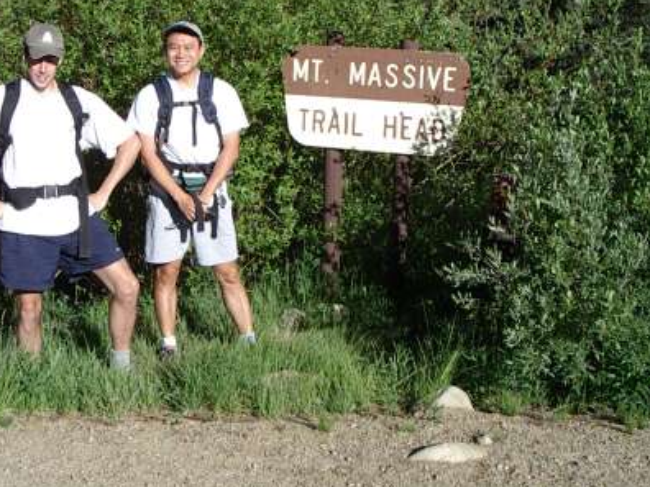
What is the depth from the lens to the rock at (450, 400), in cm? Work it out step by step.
Edge pixels: (432, 404), (473, 405)
Actual size parallel to the image plane: about 18.6 cm
Size in pixels = sqrt((473 - 432)^2 + (405 - 404)^2) = 41 px
Focal length: about 1080 px
Depth = focal length * actual size / size in pixels = 1080 * 18.6 / 41 = 490.0 cm
